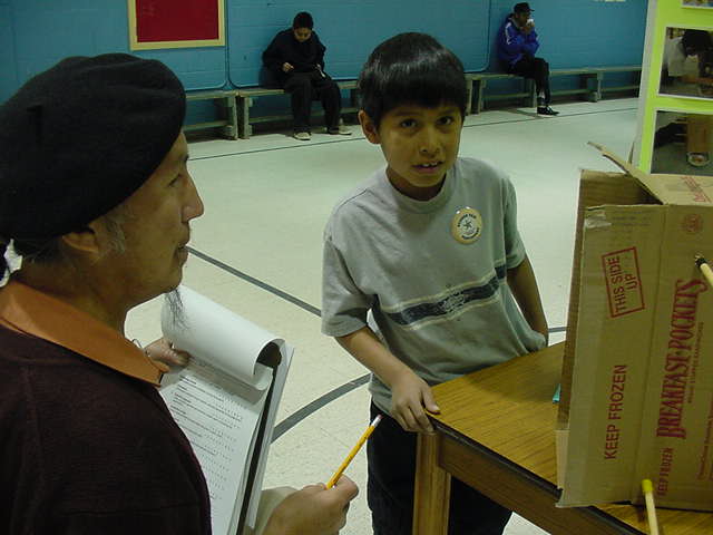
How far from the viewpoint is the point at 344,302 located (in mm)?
1377

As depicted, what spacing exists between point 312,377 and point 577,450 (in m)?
1.82

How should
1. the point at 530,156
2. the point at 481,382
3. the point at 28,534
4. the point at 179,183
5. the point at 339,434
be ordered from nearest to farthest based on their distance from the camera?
the point at 28,534
the point at 179,183
the point at 481,382
the point at 339,434
the point at 530,156

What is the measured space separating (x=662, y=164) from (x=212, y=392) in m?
1.90

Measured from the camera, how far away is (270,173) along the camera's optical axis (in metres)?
5.60

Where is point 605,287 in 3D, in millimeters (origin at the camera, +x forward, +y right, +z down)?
(888, 269, 21)

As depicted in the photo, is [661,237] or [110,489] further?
[661,237]

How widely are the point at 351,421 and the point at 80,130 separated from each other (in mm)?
1832

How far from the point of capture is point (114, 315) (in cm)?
87

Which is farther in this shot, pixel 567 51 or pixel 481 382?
pixel 567 51

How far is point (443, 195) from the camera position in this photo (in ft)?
4.60

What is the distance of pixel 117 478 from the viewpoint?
72 cm

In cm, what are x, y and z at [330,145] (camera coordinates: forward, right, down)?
(664, -21, -99)

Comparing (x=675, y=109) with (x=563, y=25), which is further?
(x=563, y=25)

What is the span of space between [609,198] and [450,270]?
0.43 m

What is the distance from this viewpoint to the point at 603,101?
952 centimetres

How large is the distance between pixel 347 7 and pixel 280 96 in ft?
3.43

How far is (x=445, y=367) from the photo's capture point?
140 centimetres

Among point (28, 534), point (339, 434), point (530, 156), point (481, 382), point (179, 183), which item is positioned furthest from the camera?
point (530, 156)

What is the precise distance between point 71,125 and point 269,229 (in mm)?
3621

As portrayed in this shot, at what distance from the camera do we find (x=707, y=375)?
3.04 feet

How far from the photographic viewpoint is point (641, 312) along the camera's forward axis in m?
0.91

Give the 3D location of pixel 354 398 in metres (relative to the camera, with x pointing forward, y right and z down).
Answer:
(2.59, -0.01, 0.41)
